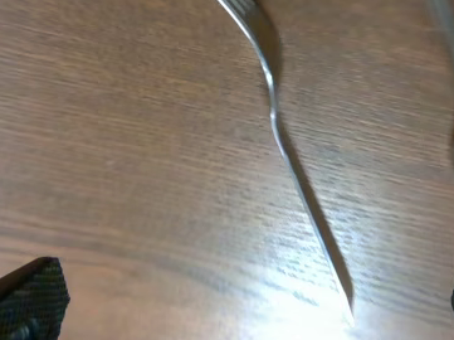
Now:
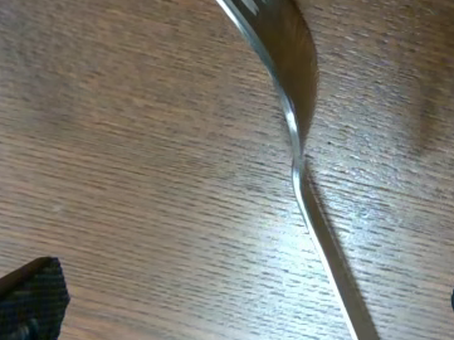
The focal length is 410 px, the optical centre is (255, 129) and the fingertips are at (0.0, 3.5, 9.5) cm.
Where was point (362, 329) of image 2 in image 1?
[332, 253]
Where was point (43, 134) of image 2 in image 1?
[105, 106]
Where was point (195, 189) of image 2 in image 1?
[207, 142]
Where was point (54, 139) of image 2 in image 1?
[112, 110]
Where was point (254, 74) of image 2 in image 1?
[244, 59]
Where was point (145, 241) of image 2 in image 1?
[171, 186]
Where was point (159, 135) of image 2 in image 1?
[183, 103]
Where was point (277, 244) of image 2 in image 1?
[264, 182]
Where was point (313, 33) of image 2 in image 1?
[279, 31]
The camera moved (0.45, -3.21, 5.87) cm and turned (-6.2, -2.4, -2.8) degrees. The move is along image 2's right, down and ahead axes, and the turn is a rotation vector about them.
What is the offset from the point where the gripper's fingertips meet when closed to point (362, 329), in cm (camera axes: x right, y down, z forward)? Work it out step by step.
Match in image 1: (332, 253)
Lens distortion: small
With the camera's turn undone = (332, 253) rotated by (6.2, 2.4, 2.8) degrees = (343, 211)
Disparity in y = 211 - 329 = -118 px
Pixels from centre = 211 - 129 = 82 px
Depth = (focal length * move down - pixels from centre * move ahead) / disparity = (410 * (-3.21) - 82 * 5.87) / (-118) = (-1316.1 - 481.34) / (-118) = -1797.44 / (-118) = 15.2 cm
Right of the camera = (x - centre x) * depth / focal length = (362 - 255) * 15.2 / 410 = 4.0 cm
Down from the camera = (y - centre y) * depth / focal length = (329 - 129) * 15.2 / 410 = 7.4 cm
From the fingertips = (right, down, depth) - fingertips = (4.0, 7.4, 15.2) - (0.0, 3.5, 9.5) = (4.0, 3.9, 5.7) cm
If I closed now, would that point be between the fingertips? no
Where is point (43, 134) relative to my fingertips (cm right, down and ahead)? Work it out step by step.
Match in image 1: (105, 106)
Lens distortion: small
With the camera's turn undone = (105, 106) rotated by (6.2, 2.4, 2.8) degrees = (125, 55)
Disparity in x = 125 - 43 = 82 px
Pixels from centre = 125 - 255 = -130 px
Depth = (focal length * move right - pixels from centre * move ahead) / disparity = (410 * 0.45 - (-130) * 5.87) / 82 = (184.5 - (-763.1)) / 82 = 947.6 / 82 = 11.6 cm
Right of the camera = (x - centre x) * depth / focal length = (43 - 255) * 11.6 / 410 = -6.0 cm
Down from the camera = (y - centre y) * depth / focal length = (134 - 129) * 11.6 / 410 = 0.1 cm
From the fingertips = (right, down, depth) - fingertips = (-6.0, 0.1, 11.6) - (0.0, 3.5, 9.5) = (-6.0, -3.4, 2.1) cm
If I closed now, would that point be between the fingertips? no
